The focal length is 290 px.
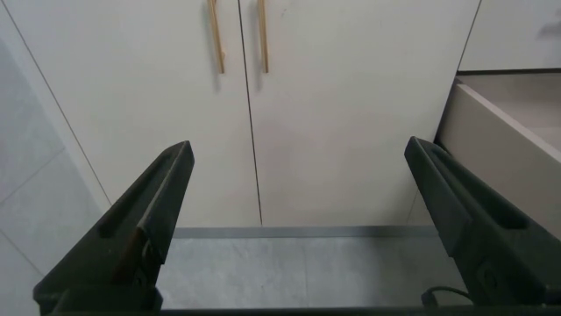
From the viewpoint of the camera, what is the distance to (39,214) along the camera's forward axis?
589 mm

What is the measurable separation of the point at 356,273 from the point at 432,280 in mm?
204

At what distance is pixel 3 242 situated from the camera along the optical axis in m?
0.53

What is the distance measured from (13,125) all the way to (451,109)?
865mm

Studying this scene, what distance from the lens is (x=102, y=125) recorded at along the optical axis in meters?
0.61

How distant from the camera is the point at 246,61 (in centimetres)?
53.5

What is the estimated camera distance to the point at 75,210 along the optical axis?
67.0cm

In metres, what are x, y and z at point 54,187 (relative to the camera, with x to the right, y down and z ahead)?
(-0.496, 0.056, 0.618)

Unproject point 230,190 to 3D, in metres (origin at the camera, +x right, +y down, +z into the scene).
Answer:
(-0.130, 0.074, 0.732)

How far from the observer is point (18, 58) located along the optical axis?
532 mm

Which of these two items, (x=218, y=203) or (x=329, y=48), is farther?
(x=218, y=203)

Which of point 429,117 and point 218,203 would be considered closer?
point 429,117

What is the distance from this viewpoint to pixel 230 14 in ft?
1.60

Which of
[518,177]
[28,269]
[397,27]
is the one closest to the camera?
[518,177]

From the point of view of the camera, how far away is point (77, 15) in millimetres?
487

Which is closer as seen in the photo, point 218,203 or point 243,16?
point 243,16

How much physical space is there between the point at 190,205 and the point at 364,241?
1.704ft

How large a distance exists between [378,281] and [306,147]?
1.418 ft

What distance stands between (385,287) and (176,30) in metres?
0.78

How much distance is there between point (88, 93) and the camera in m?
0.57

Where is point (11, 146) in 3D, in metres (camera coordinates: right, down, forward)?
(-0.508, -0.029, 0.533)

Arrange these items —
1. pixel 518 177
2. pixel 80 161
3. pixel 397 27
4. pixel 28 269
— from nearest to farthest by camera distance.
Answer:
pixel 518 177, pixel 397 27, pixel 28 269, pixel 80 161

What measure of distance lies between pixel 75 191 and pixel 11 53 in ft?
1.01
